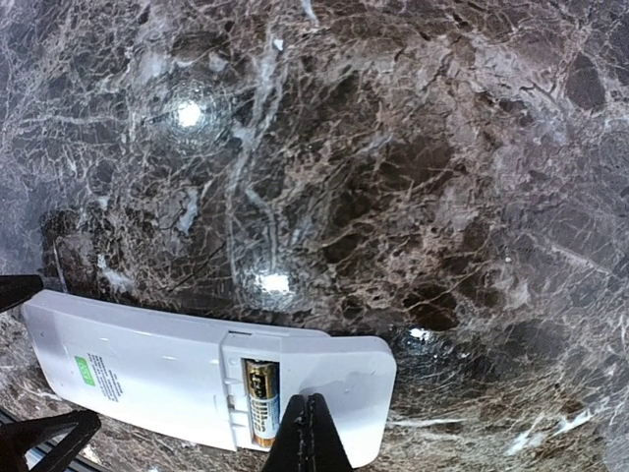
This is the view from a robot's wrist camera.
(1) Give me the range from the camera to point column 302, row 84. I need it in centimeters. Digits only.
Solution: 8.5
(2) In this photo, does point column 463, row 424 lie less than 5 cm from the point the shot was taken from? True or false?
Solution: false
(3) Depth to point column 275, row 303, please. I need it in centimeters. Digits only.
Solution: 10.7
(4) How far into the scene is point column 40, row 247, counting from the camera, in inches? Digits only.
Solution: 4.9
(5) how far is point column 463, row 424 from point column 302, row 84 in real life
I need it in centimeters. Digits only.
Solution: 13.4
